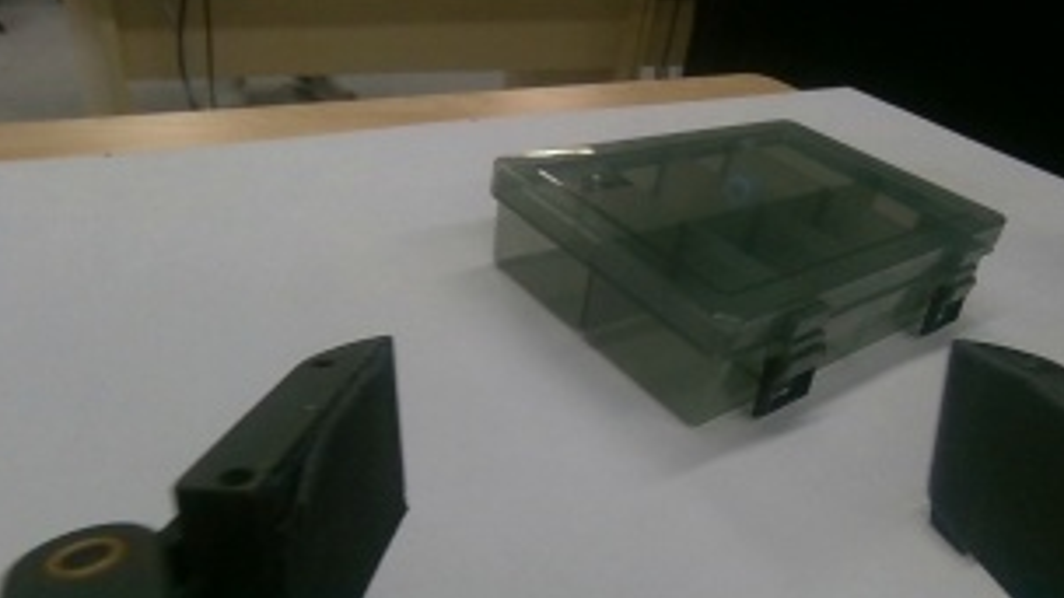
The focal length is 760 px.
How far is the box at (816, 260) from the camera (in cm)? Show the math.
True span ≈ 20.7 cm
Endpoints: (536, 298), (997, 237)
Span in the image = √((997 − 536)² + (298 − 237)²) = 465 px
Depth = focal length × true span ÷ span in the image = 760 × 20.7 ÷ 465 = 33.8 cm
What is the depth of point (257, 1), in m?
1.375
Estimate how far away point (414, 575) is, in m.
0.201
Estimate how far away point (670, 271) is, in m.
0.258
